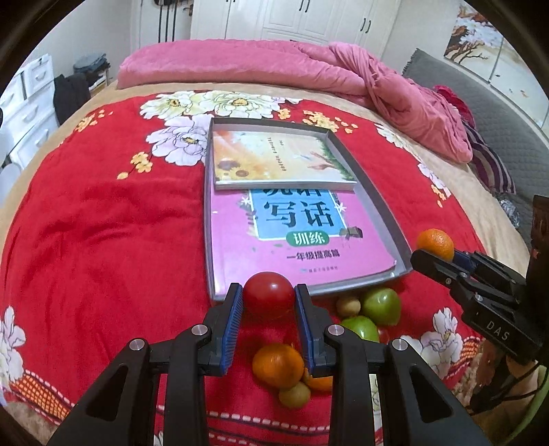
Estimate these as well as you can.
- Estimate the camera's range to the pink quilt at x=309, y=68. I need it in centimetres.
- 56.3 centimetres
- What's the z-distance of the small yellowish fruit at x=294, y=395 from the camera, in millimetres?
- 134 millimetres
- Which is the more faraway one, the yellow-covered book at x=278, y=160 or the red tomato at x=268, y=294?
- the yellow-covered book
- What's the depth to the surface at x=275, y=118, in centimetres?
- 39.0 centimetres
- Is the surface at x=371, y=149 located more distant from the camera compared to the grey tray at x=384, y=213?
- yes
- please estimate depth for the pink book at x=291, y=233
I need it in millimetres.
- 232 millimetres
